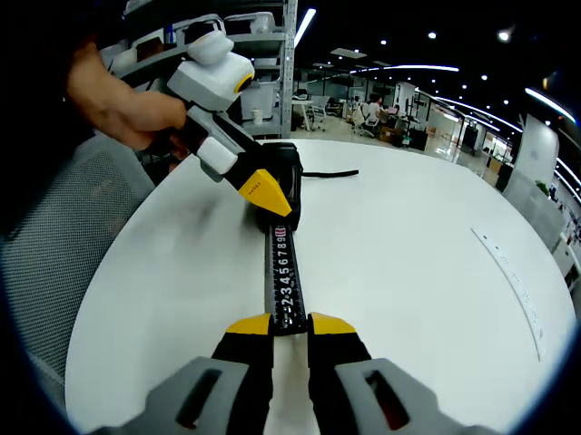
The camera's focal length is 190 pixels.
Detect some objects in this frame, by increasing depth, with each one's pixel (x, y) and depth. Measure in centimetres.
- gray metal shelf: [272, 126], 90.4 cm
- white paper cup: [257, 115], 96.1 cm
- cardboard box: [388, 135], 389.6 cm
- white office chair: [318, 114], 401.3 cm
- white office chair: [363, 126], 415.8 cm

